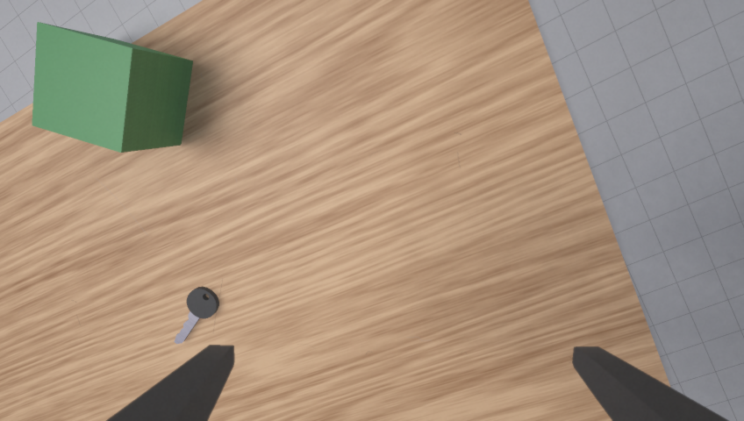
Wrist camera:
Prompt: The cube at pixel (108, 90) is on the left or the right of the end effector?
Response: Left.

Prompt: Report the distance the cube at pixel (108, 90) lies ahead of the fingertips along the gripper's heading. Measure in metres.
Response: Roughly 0.067 m.

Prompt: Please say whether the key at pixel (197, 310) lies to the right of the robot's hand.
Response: No.

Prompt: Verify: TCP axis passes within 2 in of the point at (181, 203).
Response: No.

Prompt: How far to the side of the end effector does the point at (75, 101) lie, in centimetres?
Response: 13.7 cm left.

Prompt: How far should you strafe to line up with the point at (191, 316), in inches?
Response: 4.5 in left.

